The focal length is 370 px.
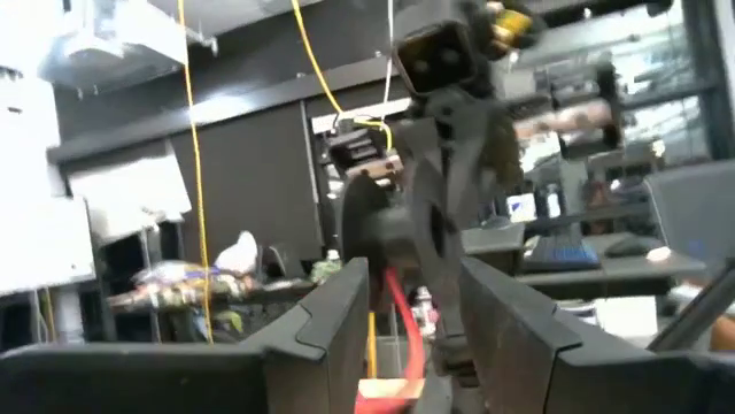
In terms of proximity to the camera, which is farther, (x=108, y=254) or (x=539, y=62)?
(x=108, y=254)

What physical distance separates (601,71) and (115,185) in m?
4.441

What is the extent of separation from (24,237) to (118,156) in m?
1.072

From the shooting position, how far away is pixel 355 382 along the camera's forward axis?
8.3 cm

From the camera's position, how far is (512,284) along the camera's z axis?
0.273 feet

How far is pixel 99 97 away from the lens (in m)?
3.841

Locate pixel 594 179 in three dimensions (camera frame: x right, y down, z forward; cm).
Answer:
(187.2, -25.8, 309.6)

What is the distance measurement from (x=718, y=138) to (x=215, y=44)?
4.374 meters

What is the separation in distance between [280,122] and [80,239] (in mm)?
2321

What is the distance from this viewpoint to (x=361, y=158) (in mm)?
263

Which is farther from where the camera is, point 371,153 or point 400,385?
point 400,385

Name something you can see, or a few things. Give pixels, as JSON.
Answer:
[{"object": "red cord", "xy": [412, 339]}]

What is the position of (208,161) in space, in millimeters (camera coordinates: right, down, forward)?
(-1600, -484, 3647)

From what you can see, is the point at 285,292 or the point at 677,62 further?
the point at 677,62

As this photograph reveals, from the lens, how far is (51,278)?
3.454 m

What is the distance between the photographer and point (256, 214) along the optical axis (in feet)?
11.631

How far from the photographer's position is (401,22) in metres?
0.238

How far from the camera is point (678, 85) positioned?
2.853 meters
